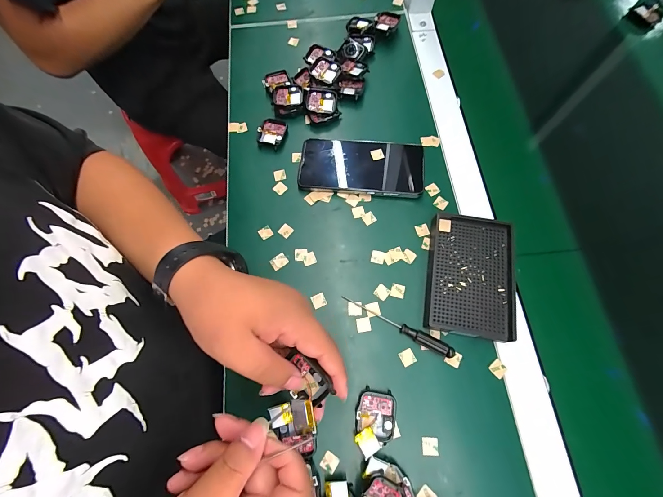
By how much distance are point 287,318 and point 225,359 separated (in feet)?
0.175

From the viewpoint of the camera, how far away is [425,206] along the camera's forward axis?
1.266ft

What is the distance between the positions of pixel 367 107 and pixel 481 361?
1.400 ft

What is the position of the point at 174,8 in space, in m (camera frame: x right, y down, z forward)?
(-0.345, -0.527, 0.650)

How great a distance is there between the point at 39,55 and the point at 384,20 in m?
0.568

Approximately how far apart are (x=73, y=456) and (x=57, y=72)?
0.630 m

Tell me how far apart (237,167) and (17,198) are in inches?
9.76

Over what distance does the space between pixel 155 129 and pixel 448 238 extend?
0.791 metres

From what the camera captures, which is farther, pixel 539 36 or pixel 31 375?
pixel 539 36

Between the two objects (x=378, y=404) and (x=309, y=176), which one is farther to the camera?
(x=309, y=176)

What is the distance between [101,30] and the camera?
50.5 cm

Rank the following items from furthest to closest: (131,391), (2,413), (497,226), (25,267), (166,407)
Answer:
1. (497,226)
2. (166,407)
3. (131,391)
4. (25,267)
5. (2,413)

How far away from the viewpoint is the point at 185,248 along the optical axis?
24.7 centimetres

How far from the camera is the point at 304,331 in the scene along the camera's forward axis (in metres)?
0.218

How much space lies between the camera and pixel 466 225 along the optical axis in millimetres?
358

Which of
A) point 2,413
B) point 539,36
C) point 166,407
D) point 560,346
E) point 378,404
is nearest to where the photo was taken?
point 2,413

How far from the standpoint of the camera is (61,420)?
177 millimetres

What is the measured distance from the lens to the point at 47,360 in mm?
177

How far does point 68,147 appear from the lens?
0.930 feet

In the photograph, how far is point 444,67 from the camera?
1.493ft

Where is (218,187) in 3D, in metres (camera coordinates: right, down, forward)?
(-0.412, -0.224, 1.080)

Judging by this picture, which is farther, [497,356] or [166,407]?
[497,356]

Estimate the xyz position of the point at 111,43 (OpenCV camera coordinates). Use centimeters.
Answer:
(-38.7, -36.1, 52.2)
